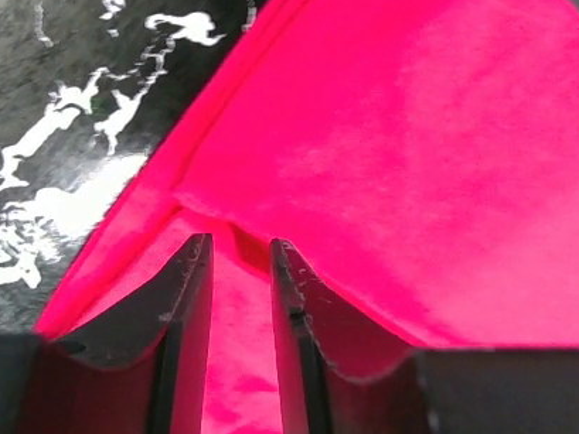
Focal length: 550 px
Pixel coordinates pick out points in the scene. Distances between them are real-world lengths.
As the crow flies, pixel (436, 78) to pixel (188, 301) is 0.138 metres.
The z-distance from the camera to pixel (545, 284) is 0.260 metres.
Comparing pixel (188, 301) and pixel (150, 222), the smaller distance from the camera belongs to pixel (188, 301).
